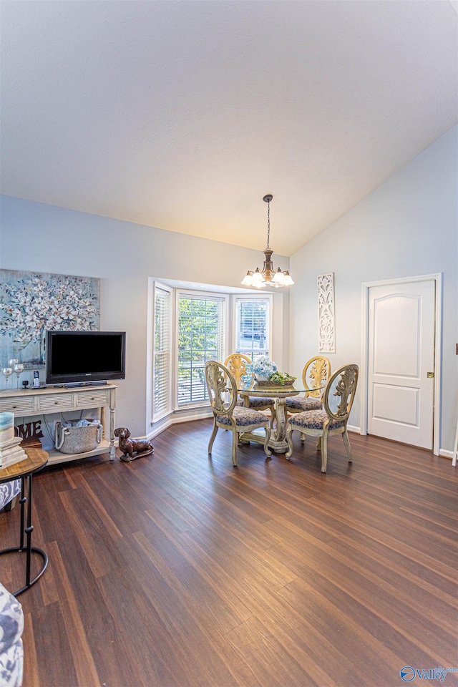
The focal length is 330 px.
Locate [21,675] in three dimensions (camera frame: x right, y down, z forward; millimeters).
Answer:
(-667, 1064, 1058)

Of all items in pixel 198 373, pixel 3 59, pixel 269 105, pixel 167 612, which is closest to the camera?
pixel 167 612

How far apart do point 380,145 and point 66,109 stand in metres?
3.17

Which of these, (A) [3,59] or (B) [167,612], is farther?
(A) [3,59]

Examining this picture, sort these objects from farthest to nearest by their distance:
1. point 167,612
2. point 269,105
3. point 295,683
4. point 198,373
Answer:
1. point 198,373
2. point 269,105
3. point 167,612
4. point 295,683

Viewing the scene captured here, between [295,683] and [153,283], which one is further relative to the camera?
[153,283]

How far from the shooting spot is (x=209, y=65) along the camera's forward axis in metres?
2.48

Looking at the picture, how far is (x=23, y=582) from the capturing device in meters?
1.79

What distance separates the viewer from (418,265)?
399 centimetres

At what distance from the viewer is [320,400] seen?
4.34m

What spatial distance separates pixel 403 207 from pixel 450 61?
1.49m

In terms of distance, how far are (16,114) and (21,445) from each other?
2.73 metres

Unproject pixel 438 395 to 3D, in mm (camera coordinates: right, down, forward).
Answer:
(2415, 599, 3805)

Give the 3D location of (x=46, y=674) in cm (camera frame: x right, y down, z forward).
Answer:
(-72, 131, 131)

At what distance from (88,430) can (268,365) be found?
81.6 inches

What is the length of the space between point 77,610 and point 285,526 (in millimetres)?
1353

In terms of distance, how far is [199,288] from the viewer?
5113 millimetres

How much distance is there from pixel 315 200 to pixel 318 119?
1.30 meters

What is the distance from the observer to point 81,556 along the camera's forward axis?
2.02 meters

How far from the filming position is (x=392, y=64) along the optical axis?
9.12 feet

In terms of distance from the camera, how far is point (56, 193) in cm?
344

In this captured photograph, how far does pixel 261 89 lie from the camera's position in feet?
8.99

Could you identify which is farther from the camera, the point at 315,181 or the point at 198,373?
the point at 198,373
